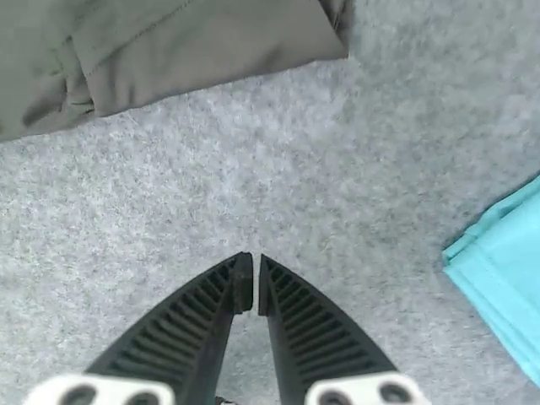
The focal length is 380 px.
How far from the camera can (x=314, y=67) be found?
0.218 metres

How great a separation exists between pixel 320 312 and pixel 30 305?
0.230 meters

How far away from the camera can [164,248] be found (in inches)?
9.58

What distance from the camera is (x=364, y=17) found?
0.211m

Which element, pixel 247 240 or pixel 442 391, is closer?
pixel 247 240

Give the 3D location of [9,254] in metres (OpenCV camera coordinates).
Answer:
(-0.170, 0.032, 0.240)

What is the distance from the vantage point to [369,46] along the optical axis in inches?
8.50

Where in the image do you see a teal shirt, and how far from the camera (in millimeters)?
[506, 270], 234 millimeters

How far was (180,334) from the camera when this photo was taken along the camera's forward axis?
92mm

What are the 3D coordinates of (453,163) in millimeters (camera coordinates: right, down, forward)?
(108, -25, 235)

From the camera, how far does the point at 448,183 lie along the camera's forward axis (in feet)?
0.784

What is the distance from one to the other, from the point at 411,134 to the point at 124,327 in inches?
8.79

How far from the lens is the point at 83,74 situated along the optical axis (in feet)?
0.704

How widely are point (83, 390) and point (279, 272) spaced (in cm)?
6.8

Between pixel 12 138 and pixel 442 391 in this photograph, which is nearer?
pixel 12 138

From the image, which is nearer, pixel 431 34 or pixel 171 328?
pixel 171 328

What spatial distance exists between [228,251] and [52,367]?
148mm

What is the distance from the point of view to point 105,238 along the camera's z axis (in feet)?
0.788
